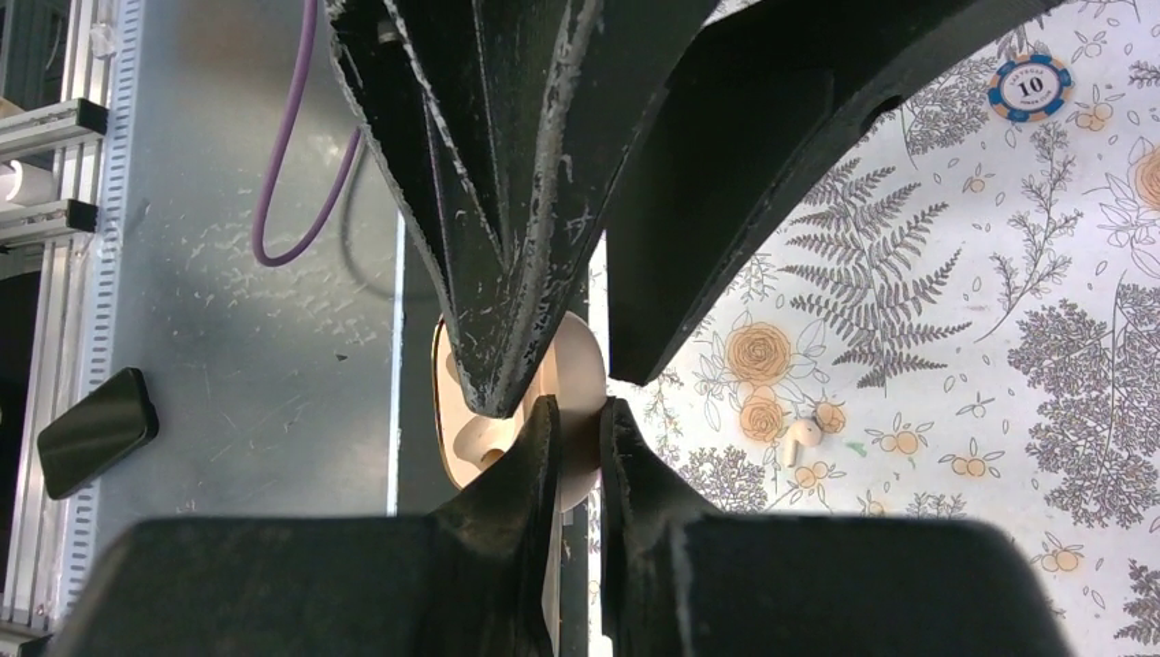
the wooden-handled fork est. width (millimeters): Not found
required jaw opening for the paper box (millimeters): No paper box in view
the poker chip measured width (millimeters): 41
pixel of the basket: Can't see any basket
